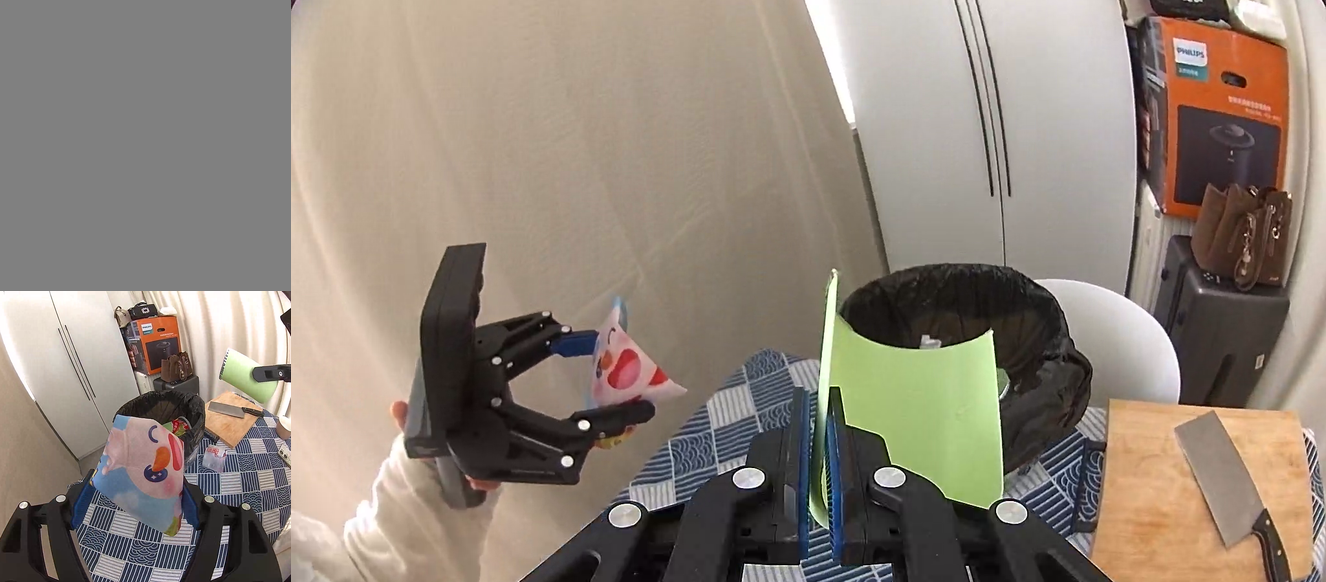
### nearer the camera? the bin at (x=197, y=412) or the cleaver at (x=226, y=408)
the bin

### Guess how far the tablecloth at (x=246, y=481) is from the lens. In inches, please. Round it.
13 in

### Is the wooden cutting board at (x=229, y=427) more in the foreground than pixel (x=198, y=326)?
yep

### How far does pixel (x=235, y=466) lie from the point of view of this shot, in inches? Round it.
15 in

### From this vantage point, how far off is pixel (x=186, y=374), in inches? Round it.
42 in

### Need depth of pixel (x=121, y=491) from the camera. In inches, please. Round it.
3 in

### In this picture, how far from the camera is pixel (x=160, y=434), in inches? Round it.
4 in

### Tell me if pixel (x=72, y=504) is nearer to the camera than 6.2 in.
yep

